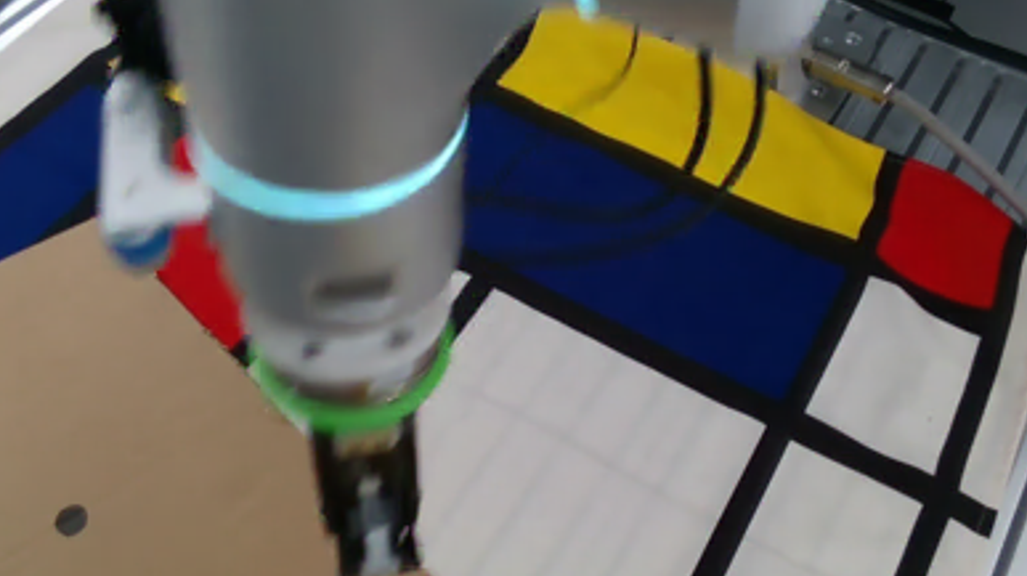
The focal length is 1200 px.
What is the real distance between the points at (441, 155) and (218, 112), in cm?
8.6
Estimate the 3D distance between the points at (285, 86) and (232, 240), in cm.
9.1
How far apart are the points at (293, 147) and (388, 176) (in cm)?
3.6
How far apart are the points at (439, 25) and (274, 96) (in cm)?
5.7
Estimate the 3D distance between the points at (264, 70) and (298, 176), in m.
0.044
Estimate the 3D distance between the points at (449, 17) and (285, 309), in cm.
13.6
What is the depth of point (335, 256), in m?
0.431
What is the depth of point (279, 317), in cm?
46.2
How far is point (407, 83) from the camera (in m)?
0.387
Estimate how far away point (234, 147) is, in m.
0.398
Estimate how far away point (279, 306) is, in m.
0.458
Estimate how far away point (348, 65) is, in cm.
36.9
